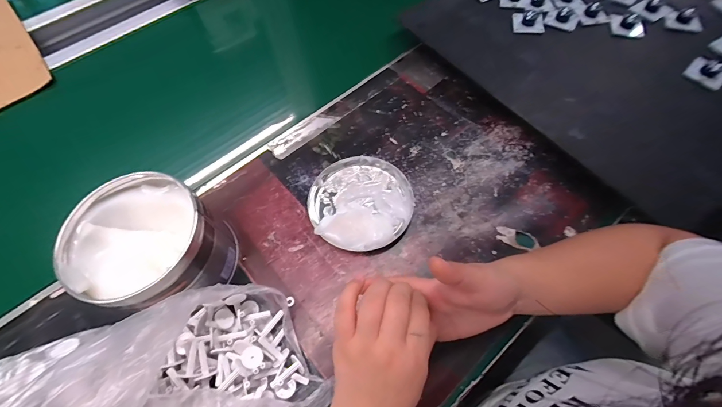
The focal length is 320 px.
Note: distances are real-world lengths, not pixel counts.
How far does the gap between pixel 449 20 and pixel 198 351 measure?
0.582 m

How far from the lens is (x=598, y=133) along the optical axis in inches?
17.16

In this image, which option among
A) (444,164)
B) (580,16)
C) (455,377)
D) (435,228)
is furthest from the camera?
(580,16)

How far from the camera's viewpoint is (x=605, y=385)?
0.260m

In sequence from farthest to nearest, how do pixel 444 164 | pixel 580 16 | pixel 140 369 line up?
pixel 580 16, pixel 444 164, pixel 140 369

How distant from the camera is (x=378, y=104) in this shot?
1.607ft

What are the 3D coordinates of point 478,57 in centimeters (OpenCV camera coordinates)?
(18.2, -22.6, 49.9)

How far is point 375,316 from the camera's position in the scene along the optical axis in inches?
9.24

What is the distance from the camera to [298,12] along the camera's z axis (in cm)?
84.2

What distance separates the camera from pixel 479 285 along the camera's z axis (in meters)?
0.252

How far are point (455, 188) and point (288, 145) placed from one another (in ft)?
0.786

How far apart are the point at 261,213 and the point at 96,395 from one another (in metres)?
0.230

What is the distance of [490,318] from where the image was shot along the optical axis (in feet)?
0.951

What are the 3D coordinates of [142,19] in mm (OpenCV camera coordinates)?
(-426, -358, 632)

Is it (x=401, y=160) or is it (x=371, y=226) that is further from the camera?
(x=401, y=160)

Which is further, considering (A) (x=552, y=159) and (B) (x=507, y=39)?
(B) (x=507, y=39)

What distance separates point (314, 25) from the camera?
0.860m

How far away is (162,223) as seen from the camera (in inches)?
14.05

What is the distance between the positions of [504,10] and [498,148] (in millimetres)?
256

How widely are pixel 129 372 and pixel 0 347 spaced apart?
0.823 feet

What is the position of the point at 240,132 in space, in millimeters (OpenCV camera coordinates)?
(-334, -197, 897)

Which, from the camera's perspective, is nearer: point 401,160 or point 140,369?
point 140,369

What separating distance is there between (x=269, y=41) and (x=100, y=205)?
70.3cm
